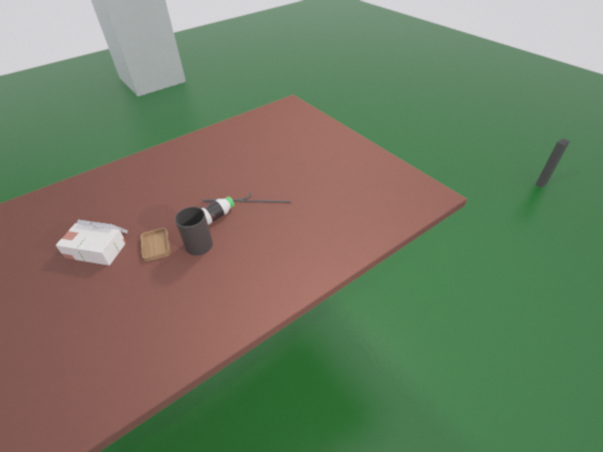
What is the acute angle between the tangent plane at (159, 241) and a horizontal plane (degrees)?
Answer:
0
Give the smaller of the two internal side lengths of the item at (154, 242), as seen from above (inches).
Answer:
2.4
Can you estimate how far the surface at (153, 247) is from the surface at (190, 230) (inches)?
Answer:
6.3
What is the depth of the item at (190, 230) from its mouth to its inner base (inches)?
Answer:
4.0
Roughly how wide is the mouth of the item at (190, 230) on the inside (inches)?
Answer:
2.8
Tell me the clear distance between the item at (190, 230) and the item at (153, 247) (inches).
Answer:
1.5
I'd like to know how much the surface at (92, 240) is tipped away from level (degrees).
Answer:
0
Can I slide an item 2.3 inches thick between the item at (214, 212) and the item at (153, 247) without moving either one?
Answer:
Yep.
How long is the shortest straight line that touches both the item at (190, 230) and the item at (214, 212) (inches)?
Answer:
1.1
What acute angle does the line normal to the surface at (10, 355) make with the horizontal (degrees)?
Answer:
90
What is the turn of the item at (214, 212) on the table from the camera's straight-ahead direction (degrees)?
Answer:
48
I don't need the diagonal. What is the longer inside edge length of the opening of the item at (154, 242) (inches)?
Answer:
3.5
